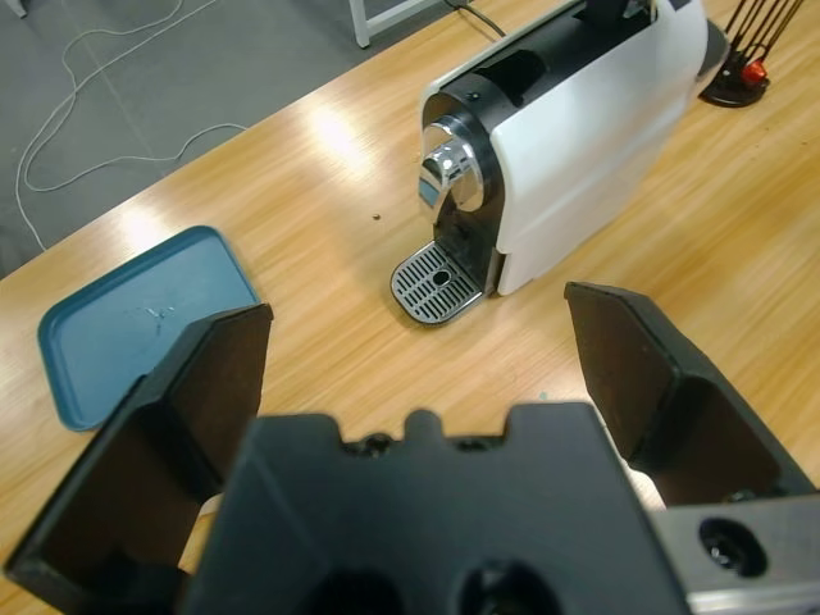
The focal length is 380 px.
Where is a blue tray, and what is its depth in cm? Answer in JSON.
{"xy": [135, 320], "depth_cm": 43.9}
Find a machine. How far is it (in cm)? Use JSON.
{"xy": [578, 140], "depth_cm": 25.0}
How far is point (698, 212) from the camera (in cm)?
43.7
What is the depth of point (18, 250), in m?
1.486
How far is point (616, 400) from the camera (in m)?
0.095
